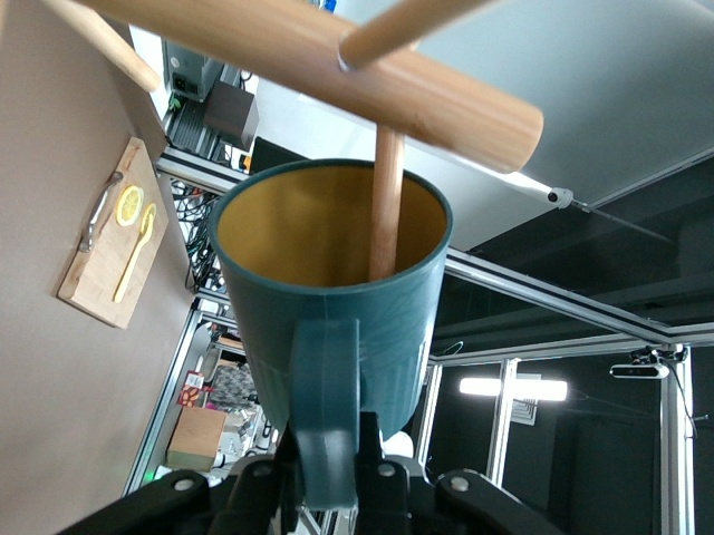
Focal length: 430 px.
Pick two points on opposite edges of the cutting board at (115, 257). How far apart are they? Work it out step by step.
True size ≈ 24.3 cm
Opposite edges: (90, 313), (154, 176)
Size in pixels = sqrt((154 - 90)^2 + (313 - 176)^2) = 151 px
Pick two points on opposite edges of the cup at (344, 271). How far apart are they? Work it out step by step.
True size ≈ 11.1 cm
Opposite edges: (311, 162), (394, 433)
Size in pixels = sqrt((394 - 311)^2 + (433 - 162)^2) = 283 px
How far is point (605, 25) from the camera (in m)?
2.041
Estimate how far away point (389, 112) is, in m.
0.134
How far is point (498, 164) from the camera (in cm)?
14.3
